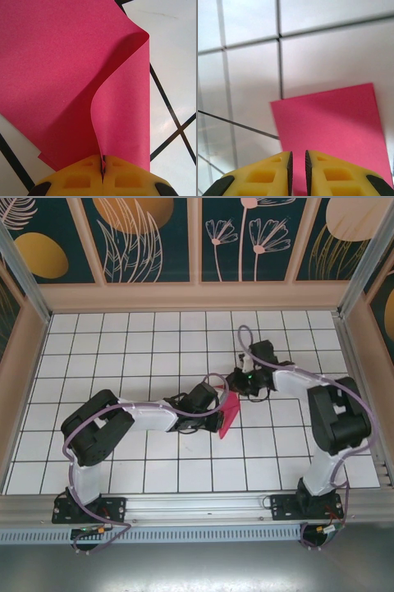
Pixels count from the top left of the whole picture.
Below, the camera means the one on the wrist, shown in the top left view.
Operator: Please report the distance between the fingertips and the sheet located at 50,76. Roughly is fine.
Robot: About 6 centimetres from the sheet located at 50,76.
